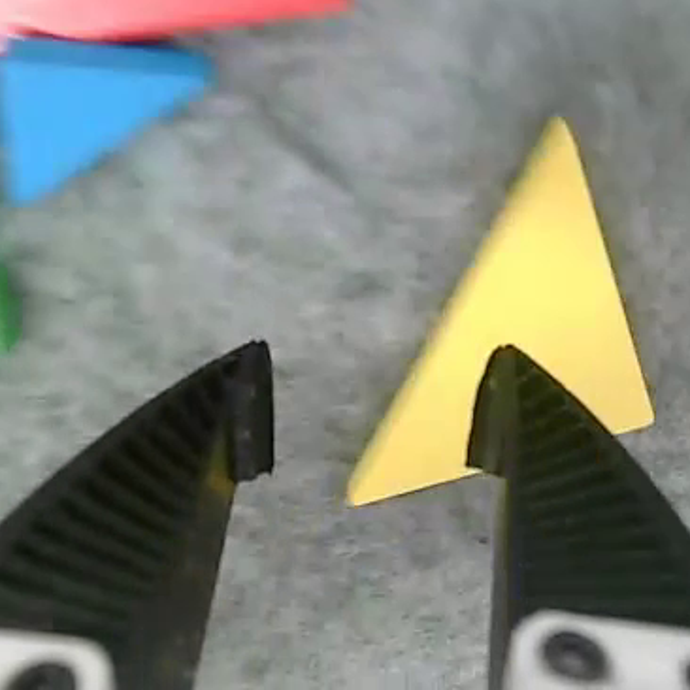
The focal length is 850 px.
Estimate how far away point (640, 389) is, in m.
0.18
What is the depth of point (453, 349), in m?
0.18
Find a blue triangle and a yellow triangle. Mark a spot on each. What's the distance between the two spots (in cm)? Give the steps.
Blue triangle: pixel (66, 100), depth ≈ 14.9 cm
Yellow triangle: pixel (540, 289), depth ≈ 17.1 cm
Gap across the image ≈ 9.5 cm
Depth gap = 17.1 - 14.9 = 2.2 cm
Straight-line distance = sqrt(gap across the image^2 + depth gap^2) = sqrt(9.5^2 + 2.2^2) = 9.8 cm
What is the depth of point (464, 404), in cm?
18.5
